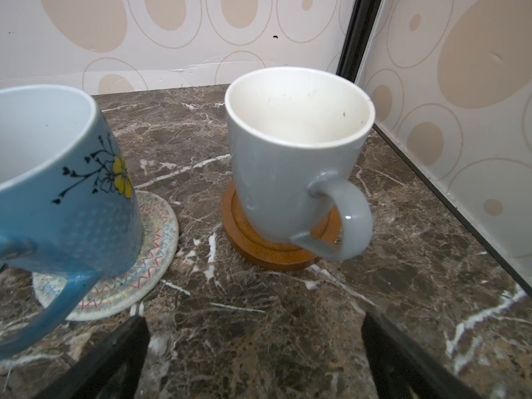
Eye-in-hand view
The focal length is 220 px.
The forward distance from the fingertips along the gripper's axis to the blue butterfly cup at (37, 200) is 1.8 centimetres.
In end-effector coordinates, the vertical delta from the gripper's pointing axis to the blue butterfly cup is 4.7 centimetres up.
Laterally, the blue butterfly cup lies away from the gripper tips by 8.6 centimetres left.
